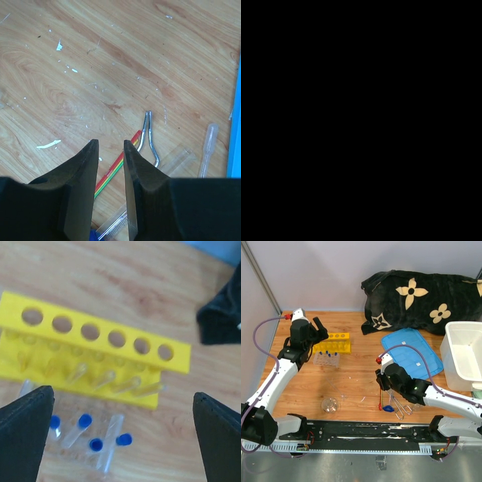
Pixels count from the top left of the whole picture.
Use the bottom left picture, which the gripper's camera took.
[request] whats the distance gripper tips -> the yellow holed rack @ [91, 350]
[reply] 15.8 cm
